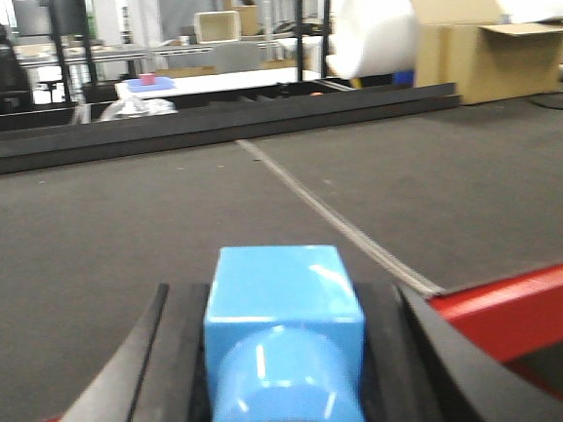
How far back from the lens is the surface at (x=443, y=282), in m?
0.640

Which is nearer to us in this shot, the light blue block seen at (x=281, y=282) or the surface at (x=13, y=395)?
light blue block seen at (x=281, y=282)

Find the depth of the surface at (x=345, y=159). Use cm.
112.3

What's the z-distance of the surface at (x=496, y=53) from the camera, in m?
1.523

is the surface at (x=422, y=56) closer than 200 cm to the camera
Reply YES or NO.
YES

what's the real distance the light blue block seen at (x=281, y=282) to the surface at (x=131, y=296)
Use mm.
603

